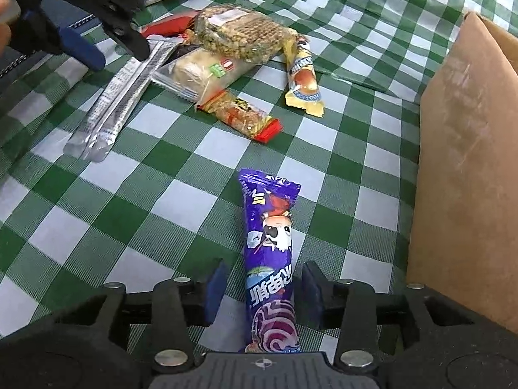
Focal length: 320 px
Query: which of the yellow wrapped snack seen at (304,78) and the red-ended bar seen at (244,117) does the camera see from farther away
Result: yellow wrapped snack
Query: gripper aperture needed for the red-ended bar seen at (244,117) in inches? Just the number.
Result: 1.0
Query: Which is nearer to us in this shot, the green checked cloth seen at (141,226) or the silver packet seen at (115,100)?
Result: green checked cloth
